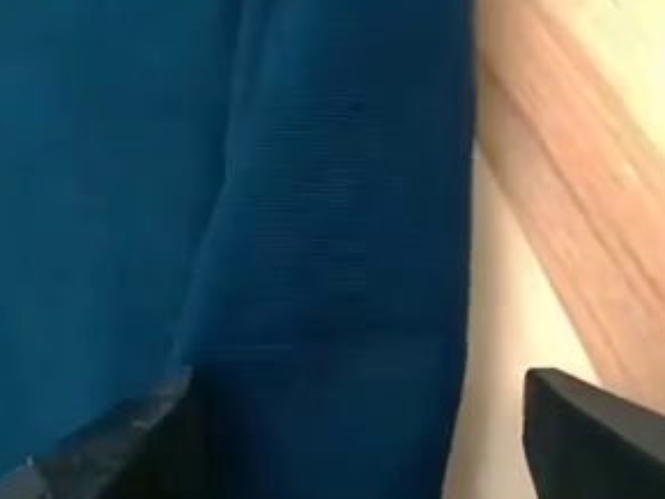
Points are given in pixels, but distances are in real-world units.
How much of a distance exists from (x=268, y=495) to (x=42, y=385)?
6.3cm

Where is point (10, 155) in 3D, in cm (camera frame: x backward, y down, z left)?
(-17.8, -2.3, 7.8)

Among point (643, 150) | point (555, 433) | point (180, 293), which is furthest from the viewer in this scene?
point (180, 293)

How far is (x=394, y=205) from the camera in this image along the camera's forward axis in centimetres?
12.6

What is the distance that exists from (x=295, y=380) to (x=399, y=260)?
2.6 centimetres

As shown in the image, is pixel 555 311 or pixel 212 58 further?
pixel 212 58

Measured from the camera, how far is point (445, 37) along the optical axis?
0.13 m

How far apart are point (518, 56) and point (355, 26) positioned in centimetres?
2.9

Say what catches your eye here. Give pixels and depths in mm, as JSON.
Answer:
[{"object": "towel", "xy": [19, 212], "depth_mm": 171}]

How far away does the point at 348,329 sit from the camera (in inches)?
4.81

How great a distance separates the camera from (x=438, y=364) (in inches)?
4.67

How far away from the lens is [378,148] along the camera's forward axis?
0.420ft

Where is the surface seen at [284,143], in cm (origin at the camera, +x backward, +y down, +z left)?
(-13.0, -1.8, 0.9)

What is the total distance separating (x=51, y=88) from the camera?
17.9 cm

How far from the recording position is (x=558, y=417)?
9.6 cm

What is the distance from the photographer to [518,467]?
0.360ft

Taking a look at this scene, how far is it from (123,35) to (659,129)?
0.391ft

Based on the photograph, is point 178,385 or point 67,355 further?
point 67,355
